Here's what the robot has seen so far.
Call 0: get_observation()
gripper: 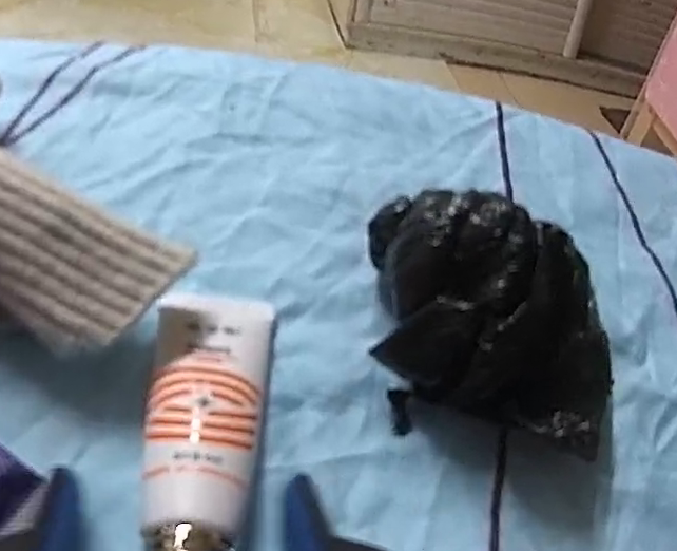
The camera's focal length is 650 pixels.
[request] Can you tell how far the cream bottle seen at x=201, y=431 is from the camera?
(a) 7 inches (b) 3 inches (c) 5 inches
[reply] c
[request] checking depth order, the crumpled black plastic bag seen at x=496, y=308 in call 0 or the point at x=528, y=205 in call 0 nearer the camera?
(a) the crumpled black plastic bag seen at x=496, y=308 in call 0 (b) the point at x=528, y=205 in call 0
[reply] a
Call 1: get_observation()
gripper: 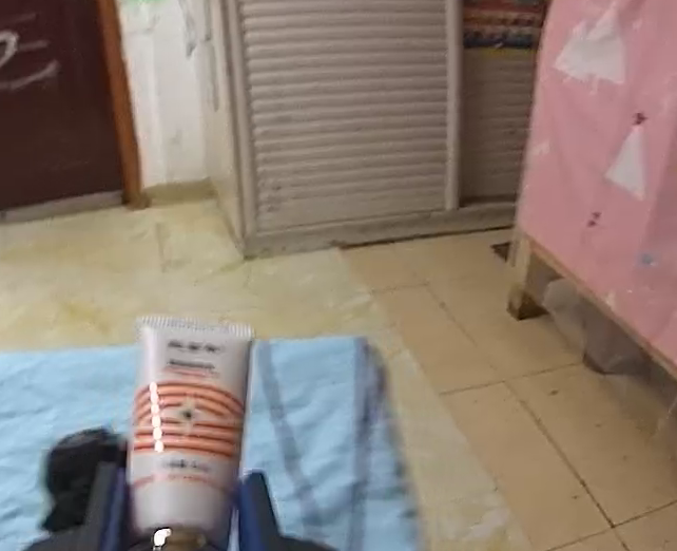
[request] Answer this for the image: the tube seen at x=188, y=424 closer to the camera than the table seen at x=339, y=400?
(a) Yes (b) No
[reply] a
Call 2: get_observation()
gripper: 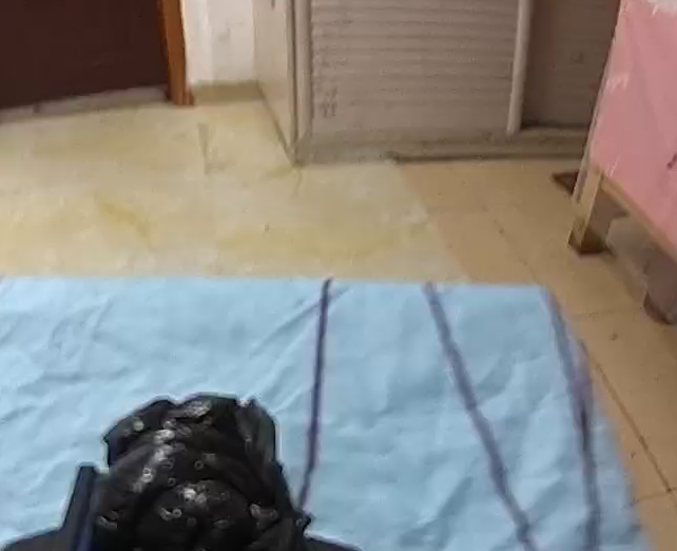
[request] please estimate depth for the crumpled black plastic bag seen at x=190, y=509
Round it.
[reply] 3 inches
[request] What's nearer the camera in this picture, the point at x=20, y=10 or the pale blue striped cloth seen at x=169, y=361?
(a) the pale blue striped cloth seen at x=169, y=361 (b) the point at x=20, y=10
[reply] a
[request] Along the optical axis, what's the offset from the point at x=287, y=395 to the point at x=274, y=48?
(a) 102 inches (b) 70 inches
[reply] b
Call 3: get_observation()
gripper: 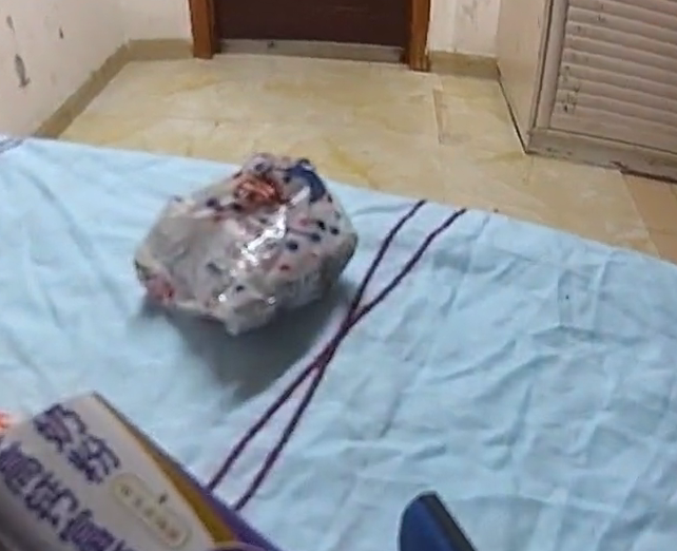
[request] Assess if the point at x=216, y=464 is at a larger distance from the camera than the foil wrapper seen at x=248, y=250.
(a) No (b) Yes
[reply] a
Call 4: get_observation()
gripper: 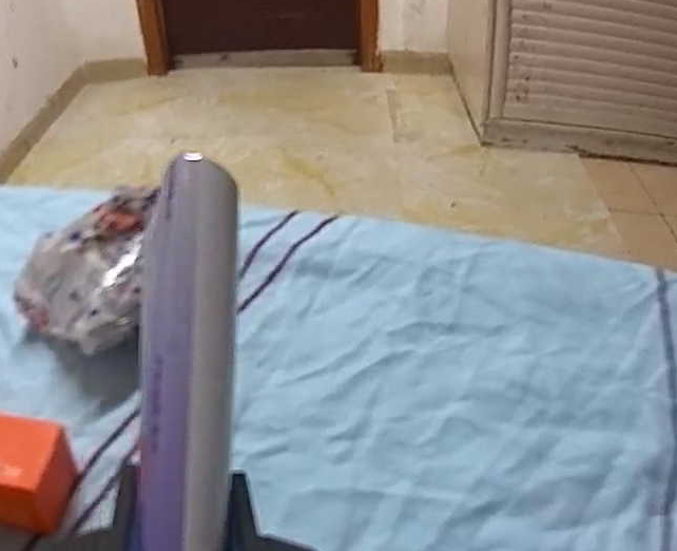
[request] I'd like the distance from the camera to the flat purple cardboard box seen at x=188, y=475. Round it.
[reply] 4 inches
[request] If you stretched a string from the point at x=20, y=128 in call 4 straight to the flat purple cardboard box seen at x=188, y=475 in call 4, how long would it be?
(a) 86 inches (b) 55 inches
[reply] a
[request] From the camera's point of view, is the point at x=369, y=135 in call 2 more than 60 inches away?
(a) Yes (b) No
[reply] a
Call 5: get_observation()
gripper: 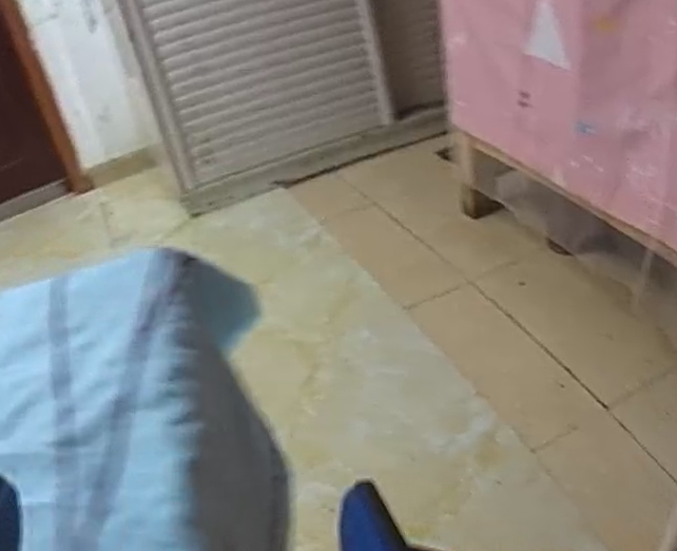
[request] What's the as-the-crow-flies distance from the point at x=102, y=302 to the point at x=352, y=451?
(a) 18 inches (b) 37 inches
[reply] b
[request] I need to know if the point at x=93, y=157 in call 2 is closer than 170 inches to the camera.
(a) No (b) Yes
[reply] b
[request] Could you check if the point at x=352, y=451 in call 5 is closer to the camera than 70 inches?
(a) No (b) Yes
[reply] b
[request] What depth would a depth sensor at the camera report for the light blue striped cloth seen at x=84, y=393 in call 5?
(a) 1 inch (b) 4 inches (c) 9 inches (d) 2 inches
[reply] c
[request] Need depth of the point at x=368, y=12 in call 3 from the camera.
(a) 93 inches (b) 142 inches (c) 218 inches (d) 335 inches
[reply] a
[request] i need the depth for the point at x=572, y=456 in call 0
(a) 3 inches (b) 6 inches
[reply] b
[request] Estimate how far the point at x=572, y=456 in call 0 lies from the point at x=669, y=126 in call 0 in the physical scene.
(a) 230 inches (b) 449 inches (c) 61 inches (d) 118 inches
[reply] c
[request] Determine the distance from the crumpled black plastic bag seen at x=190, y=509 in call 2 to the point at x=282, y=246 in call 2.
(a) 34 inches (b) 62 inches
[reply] b
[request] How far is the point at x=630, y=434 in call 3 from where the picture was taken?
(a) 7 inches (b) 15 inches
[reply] a
